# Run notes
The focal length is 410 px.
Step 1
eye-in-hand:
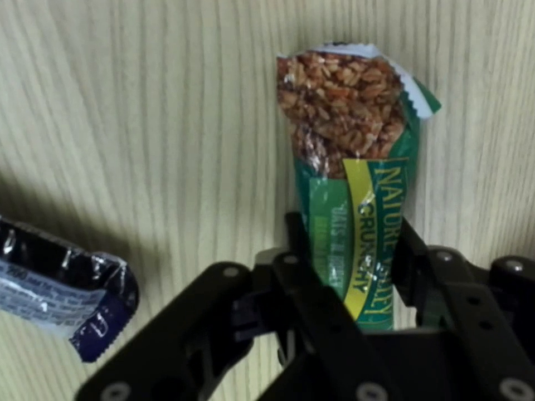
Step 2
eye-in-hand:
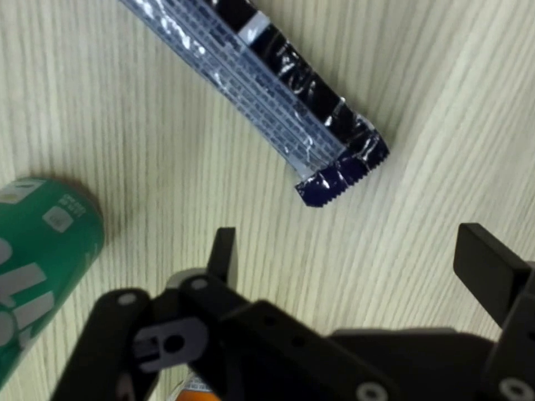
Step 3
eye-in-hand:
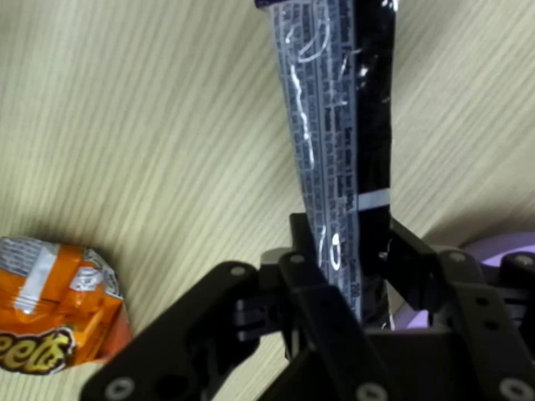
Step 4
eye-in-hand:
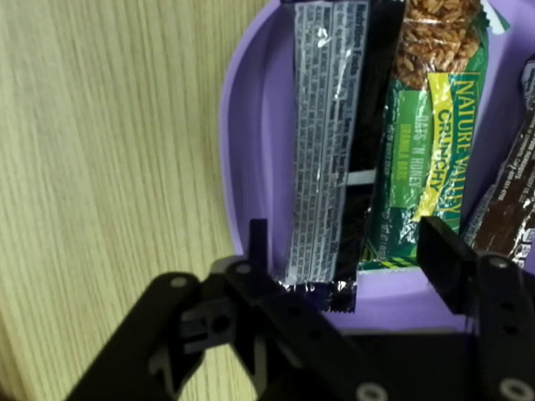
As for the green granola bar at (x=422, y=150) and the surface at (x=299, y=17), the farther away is the green granola bar at (x=422, y=150).
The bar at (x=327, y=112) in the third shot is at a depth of 5.0 inches.
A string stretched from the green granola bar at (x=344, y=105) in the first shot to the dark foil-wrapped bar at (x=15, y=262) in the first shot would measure 5.1 inches.
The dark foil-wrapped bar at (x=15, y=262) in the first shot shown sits 5.8 inches from the camera.
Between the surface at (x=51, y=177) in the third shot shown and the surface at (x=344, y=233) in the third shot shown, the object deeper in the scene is the surface at (x=51, y=177) in the third shot shown.
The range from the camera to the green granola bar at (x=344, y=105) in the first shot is 5.2 inches.
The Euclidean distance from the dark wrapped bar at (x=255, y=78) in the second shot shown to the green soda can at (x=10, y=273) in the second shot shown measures 4.6 inches.
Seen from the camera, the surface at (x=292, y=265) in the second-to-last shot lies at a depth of 4.8 inches.
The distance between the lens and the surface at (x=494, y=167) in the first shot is 6.5 inches.
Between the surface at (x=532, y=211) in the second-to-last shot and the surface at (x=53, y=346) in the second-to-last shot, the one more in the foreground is the surface at (x=53, y=346) in the second-to-last shot.
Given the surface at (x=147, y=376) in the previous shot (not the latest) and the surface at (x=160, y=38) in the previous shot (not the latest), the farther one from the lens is the surface at (x=160, y=38) in the previous shot (not the latest).
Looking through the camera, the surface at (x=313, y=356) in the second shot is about 3.1 inches away.
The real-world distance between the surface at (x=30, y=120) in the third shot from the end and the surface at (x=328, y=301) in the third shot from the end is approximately 7.3 inches.
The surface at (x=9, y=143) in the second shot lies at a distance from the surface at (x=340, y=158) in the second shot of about 6.3 inches.
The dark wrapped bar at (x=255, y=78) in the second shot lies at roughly 6.5 inches from the camera.
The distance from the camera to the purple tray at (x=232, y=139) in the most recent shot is 6.5 inches.
